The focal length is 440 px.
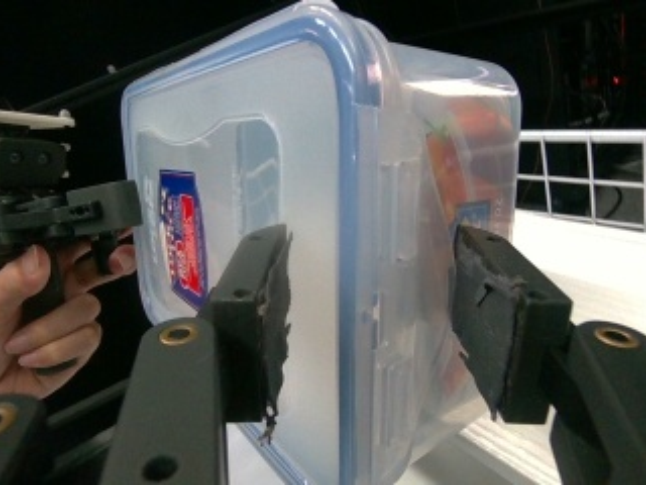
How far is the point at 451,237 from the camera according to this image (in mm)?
108

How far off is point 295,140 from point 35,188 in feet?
0.849

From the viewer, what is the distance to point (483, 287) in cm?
8.6

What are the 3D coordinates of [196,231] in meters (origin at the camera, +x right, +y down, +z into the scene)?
(-0.055, -0.005, 0.192)

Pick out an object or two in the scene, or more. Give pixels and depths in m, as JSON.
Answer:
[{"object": "container", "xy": [303, 152], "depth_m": 0.097}]

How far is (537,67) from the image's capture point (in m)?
1.169

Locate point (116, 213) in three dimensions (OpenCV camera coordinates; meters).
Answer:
(-0.106, -0.015, 0.226)

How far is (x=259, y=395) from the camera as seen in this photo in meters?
0.077

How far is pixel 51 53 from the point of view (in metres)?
0.968

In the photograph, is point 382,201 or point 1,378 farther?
point 1,378

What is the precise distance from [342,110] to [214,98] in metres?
0.090

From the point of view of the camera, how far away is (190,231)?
198 mm

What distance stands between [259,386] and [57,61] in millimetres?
1155

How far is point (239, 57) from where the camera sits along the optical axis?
12.4 centimetres

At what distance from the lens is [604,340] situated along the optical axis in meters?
0.066

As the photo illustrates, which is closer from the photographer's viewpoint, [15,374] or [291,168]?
[291,168]

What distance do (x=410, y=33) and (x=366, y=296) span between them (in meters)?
1.400

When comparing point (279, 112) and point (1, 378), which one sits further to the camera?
point (1, 378)
